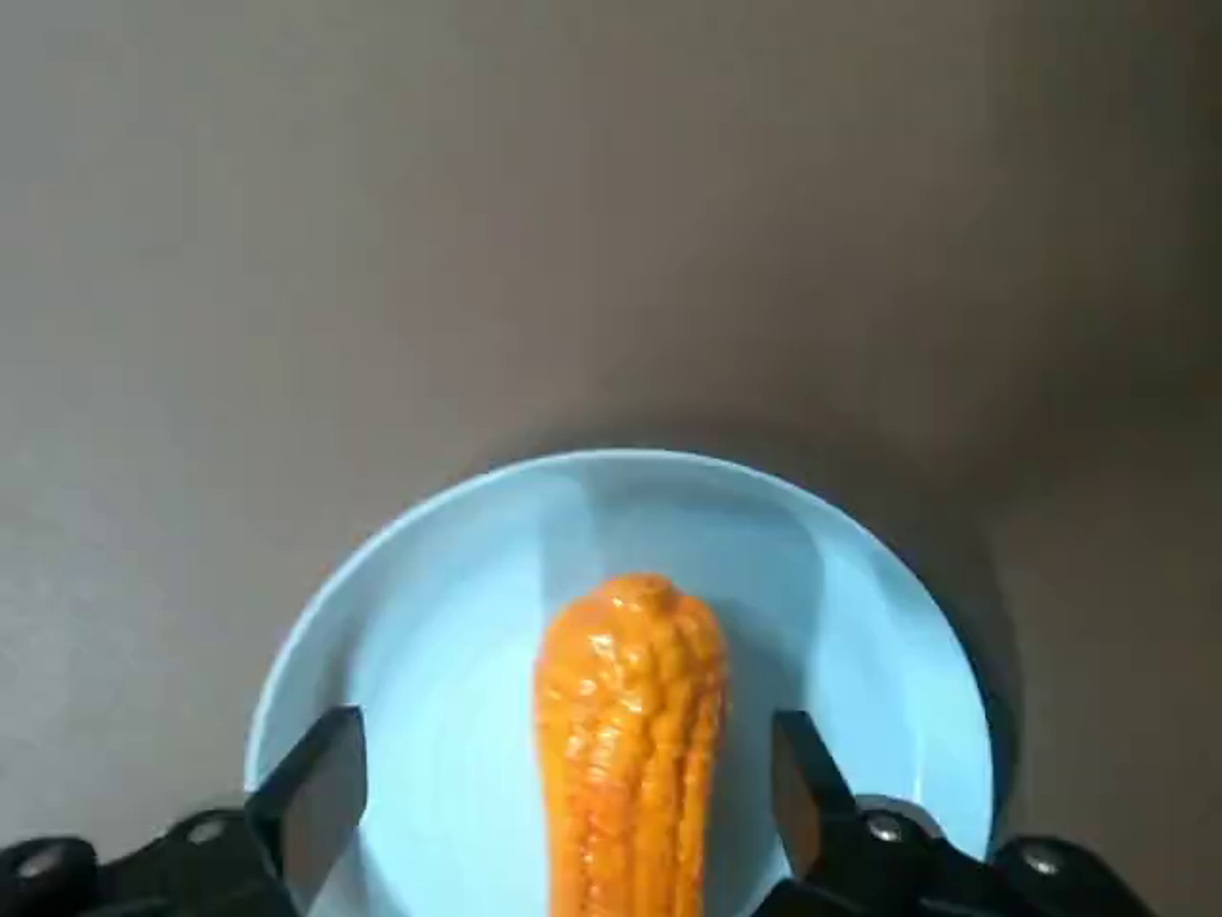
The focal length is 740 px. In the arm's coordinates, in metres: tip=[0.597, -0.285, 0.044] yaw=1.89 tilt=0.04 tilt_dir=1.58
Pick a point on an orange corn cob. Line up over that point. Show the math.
Orange corn cob: at (631, 709)
Where the gripper would land: (573, 717)
Offset right in the image ≈ 0.013 m
Offset up in the image ≈ 0.003 m
Image right, in the arm's axes = (cos(yaw), sin(yaw)) = (cos(1.89), sin(1.89)) = (-0.314, 0.949)
Image up, in the arm's axes = (-sin(yaw), cos(yaw)) = (-0.949, -0.314)
Move = offset right · image right + offset up · image up = 0.013 · (-0.314, 0.949) + 0.003 · (-0.949, -0.314) = (-0.007, 0.011) m
New position = tip + move = (0.597, -0.285) + (-0.007, 0.011) = (0.590, -0.274) m
Distance to move = √((-0.007)² + 0.011²) = 0.013 m
Lined up already (within 0.02 m)? 0.013 < 0.02, so yes
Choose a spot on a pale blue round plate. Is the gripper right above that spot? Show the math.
Pale blue round plate: at (430, 633)
Where the gripper would land: (573, 717)
Offset right in the image ≈ -0.037 m
Offset up in the image ≈ 0.006 m
Image right, in the arm's axes = (cos(yaw), sin(yaw)) = (cos(1.89), sin(1.89)) = (-0.314, 0.949)
Image up, in the arm's axes = (-sin(yaw), cos(yaw)) = (-0.949, -0.314)
Move = offset right · image right + offset up · image up = -0.037 · (-0.314, 0.949) + 0.006 · (-0.949, -0.314) = (0.006, -0.037) m
New position = tip + move = (0.597, -0.285) + (0.006, -0.037) = (0.603, -0.322) m
Distance to move = √(0.006² + (-0.037)²) = 0.037 m
Lined up (within 0.02 m)? 0.037 ≥ 0.02, so no
